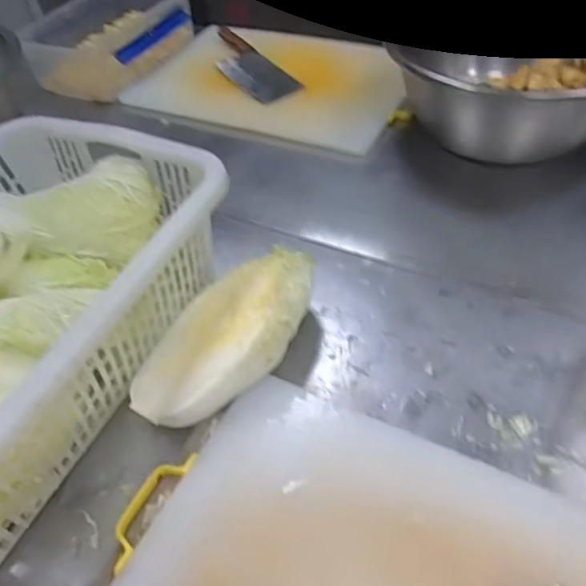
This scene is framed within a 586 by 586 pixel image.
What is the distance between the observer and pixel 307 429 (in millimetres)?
545

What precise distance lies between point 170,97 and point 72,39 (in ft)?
1.335

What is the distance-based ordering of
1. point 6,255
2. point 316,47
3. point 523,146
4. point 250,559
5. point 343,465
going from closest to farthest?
point 250,559
point 343,465
point 6,255
point 523,146
point 316,47

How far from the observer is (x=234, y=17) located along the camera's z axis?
205.9 cm

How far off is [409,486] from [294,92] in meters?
0.781

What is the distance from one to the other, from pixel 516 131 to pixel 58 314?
0.731 meters

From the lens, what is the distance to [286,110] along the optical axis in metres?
1.000

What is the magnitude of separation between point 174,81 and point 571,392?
93.0cm

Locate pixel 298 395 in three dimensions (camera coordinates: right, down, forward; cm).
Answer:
(0.6, 11.1, 57.5)

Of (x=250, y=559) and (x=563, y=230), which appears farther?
(x=563, y=230)

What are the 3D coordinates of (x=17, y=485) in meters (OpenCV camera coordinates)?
(-0.248, 0.173, 0.474)

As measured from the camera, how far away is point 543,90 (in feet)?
2.673

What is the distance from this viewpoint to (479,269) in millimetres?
728

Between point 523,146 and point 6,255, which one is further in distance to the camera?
point 523,146

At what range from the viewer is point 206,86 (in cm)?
105.6

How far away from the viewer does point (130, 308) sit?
0.523 metres

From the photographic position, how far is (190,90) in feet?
3.459

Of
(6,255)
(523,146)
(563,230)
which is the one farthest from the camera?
(523,146)

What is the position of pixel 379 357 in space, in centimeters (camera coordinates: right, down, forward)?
(10.3, 7.6, 62.5)

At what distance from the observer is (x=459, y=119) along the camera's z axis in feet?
2.831

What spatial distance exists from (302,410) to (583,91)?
2.123 feet

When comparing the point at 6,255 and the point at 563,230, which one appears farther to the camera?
the point at 563,230

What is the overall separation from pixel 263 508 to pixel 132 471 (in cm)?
16.0
